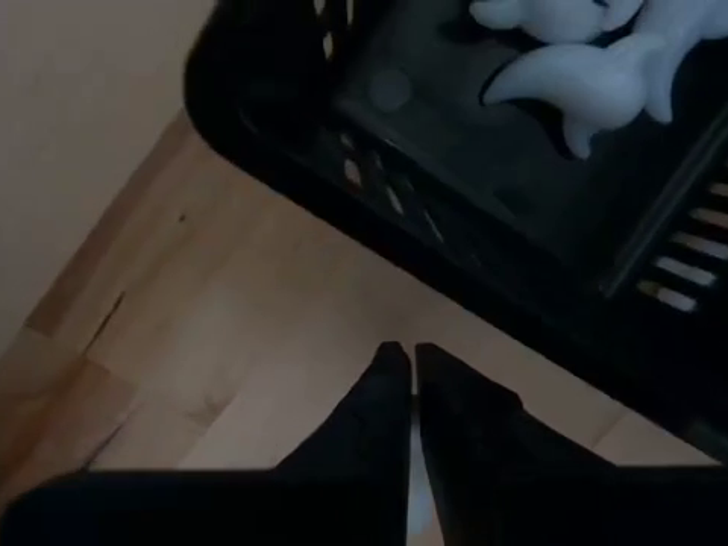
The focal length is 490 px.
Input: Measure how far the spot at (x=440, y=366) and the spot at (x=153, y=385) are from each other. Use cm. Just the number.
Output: 6.9
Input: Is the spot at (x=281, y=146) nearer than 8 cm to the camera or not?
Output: Yep.
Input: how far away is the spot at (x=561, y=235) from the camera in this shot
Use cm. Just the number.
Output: 11.7
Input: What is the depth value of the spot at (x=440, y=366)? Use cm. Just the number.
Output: 8.7
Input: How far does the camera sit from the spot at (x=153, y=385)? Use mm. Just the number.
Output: 115
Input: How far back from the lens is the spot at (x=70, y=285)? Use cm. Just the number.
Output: 10.6
